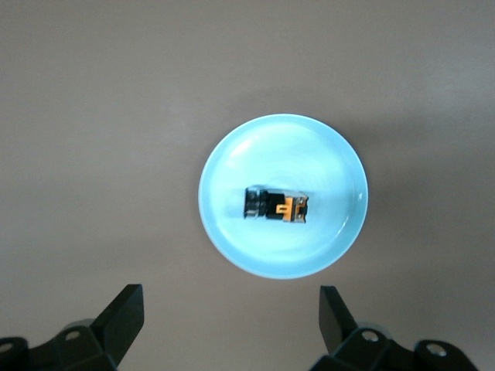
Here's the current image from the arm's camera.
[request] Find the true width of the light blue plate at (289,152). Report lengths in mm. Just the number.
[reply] 185
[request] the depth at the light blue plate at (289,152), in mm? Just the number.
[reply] 333
